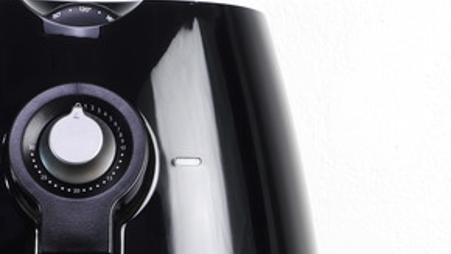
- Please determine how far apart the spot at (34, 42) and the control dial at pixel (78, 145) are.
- Approximately 6.9cm.
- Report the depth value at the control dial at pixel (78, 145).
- Approximately 99.8cm.
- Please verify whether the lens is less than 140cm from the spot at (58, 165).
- Yes.
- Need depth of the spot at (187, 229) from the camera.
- Approximately 101.3cm.
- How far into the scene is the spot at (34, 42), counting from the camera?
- Approximately 102.1cm.
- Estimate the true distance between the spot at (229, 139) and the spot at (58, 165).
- Approximately 10.5cm.
